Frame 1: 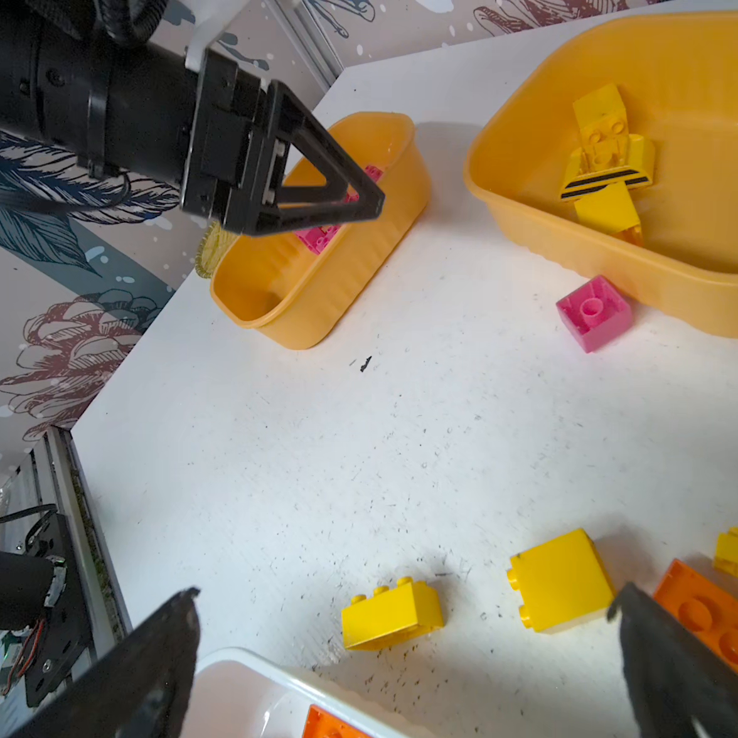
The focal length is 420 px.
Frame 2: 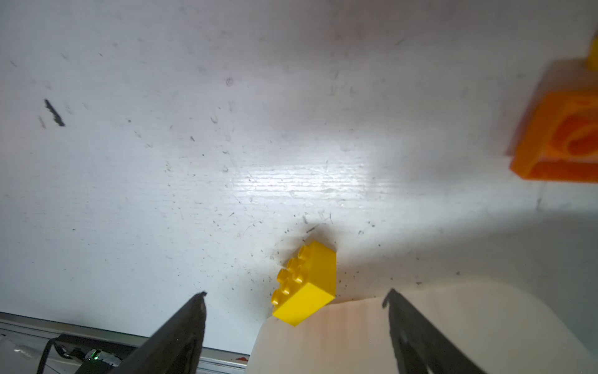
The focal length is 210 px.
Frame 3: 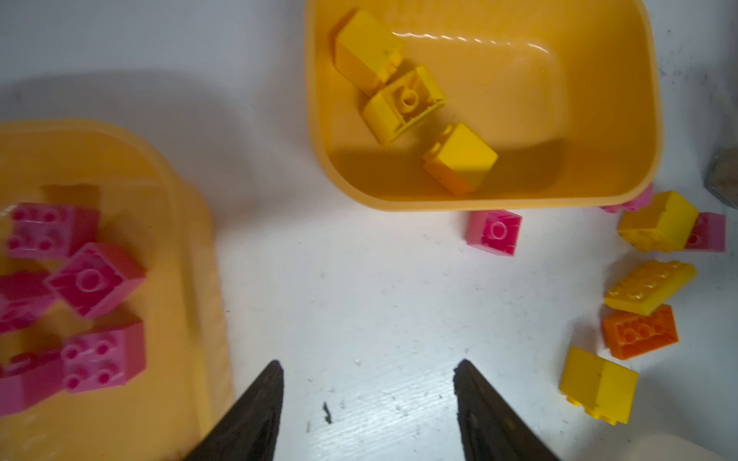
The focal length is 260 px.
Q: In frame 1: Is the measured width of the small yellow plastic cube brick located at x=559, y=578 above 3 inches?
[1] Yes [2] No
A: [2]
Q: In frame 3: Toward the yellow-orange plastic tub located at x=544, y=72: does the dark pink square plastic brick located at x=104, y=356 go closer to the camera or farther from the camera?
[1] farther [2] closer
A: [1]
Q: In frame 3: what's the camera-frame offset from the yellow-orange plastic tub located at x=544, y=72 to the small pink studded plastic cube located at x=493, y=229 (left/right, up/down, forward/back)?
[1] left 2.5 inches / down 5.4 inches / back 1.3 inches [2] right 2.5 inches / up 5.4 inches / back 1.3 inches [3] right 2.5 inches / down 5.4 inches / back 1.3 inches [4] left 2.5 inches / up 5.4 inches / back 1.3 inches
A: [1]
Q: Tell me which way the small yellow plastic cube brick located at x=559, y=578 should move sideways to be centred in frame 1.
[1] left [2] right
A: [1]
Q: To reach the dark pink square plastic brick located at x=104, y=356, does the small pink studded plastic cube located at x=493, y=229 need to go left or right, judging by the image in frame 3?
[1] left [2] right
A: [1]
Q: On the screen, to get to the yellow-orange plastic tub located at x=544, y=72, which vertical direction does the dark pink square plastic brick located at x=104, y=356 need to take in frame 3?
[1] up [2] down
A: [1]
